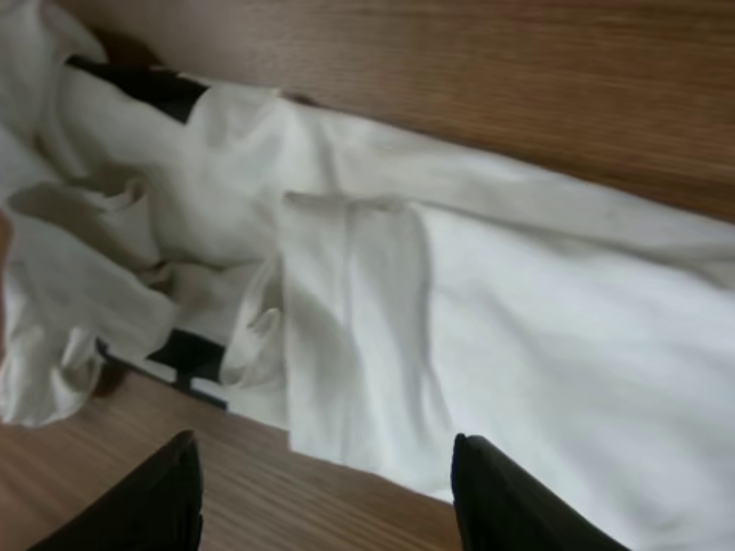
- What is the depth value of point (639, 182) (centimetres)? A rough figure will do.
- 18 centimetres
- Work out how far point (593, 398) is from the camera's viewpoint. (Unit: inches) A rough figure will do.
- 7 inches
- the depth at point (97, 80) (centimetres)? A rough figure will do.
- 21 centimetres
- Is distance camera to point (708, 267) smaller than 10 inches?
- yes
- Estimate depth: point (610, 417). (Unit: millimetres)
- 179 millimetres
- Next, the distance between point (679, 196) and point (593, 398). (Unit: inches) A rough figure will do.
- 3 inches
